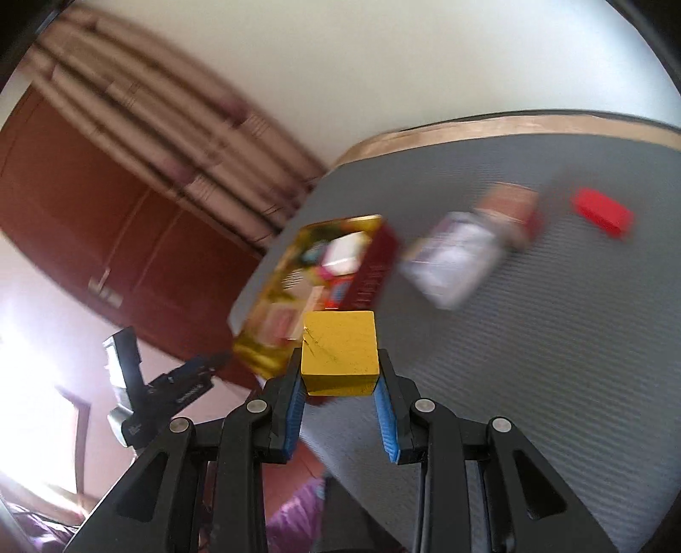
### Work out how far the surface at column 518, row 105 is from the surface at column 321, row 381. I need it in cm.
Roughly 52.2 centimeters

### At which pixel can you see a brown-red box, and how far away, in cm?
column 515, row 209, 17.5 centimeters

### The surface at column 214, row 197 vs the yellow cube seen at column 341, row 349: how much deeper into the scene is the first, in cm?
Roughly 69.3 centimeters

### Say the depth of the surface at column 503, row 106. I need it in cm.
Roughly 31.3 centimeters

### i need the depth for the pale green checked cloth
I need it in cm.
Not in this picture

